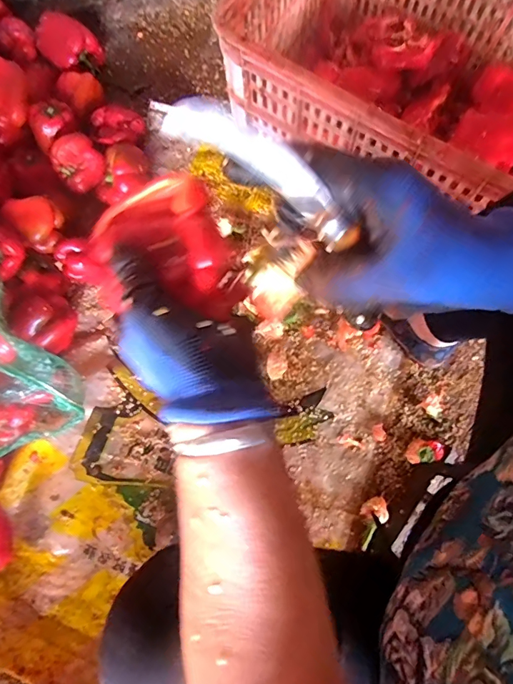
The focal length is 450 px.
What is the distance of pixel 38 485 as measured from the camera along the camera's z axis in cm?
67.2

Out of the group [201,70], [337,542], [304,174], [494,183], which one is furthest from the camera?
[201,70]

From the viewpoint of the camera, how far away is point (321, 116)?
0.58m

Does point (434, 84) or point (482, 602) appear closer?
point (482, 602)

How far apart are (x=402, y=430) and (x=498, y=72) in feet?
1.76

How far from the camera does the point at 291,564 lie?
24.9 cm

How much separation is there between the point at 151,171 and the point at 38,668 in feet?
2.61

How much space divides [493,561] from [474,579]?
0.045 feet

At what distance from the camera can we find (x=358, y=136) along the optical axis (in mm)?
559

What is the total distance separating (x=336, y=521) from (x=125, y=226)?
1.810 feet

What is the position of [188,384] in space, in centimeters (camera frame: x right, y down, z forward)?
(-3.8, 2.4, 25.4)

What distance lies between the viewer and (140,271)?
29.0 cm

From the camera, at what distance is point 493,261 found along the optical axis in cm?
22.5

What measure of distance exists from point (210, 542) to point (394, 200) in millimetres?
201

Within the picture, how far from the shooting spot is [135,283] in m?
0.28

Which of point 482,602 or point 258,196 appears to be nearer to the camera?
point 482,602

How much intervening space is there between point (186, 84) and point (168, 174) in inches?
7.86

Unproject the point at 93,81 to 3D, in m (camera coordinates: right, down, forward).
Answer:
(-0.289, -0.463, 0.796)

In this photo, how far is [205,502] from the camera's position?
0.801 ft

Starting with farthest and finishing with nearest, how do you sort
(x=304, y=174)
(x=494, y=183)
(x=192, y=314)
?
(x=494, y=183), (x=192, y=314), (x=304, y=174)

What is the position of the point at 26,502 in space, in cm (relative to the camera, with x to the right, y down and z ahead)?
(-35.0, 24.5, 68.1)

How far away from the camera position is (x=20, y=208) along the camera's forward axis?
683 mm

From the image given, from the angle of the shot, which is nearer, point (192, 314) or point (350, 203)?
point (350, 203)
